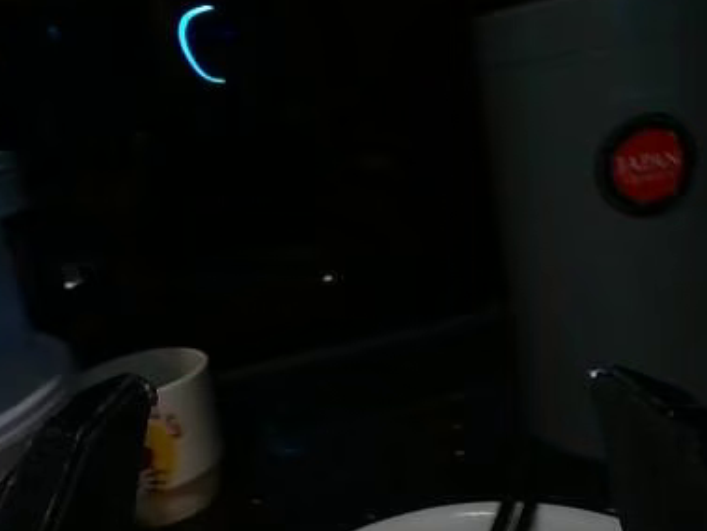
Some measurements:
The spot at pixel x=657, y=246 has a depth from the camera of 36.4 cm.
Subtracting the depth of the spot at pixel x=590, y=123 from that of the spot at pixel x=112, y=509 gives -27.0 cm.
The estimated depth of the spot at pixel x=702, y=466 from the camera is 7.9 cm.
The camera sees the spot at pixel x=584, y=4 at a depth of 34.4 cm.
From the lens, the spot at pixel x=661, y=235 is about 36.2 cm away.
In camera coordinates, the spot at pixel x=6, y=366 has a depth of 36.4 cm.
